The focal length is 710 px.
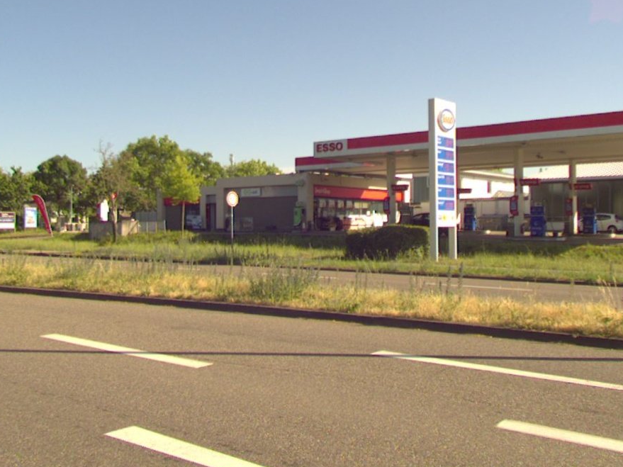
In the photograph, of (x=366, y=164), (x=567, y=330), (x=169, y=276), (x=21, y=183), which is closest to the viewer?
(x=567, y=330)

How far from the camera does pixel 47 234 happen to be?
2156 inches

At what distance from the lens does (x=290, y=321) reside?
33.6 feet

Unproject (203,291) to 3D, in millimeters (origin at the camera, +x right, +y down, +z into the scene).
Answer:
(-1881, 967, 12169)

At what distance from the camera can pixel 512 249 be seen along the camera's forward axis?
3226 cm

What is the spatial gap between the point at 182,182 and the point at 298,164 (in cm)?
1604

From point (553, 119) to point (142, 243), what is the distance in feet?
88.7

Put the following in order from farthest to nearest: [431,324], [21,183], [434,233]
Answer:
[21,183]
[434,233]
[431,324]

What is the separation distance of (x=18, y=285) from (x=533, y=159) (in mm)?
37492

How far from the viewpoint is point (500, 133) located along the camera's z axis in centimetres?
3581

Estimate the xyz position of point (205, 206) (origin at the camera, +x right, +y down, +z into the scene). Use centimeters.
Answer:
(-1035, -256, 6856)

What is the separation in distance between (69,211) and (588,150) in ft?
163

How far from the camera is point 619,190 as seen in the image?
2155 inches

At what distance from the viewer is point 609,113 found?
107 feet

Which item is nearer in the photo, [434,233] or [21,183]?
[434,233]

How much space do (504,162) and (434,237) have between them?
2067cm

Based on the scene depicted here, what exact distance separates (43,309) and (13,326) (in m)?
1.82

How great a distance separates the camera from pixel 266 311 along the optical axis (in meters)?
10.7

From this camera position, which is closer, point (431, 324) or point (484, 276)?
point (431, 324)

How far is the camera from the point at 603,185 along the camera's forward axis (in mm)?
55341

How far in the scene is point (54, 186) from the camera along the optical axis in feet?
233

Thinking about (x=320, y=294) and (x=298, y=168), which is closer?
(x=320, y=294)

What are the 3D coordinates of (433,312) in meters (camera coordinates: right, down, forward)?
(1.63, 1.03, 9.67)
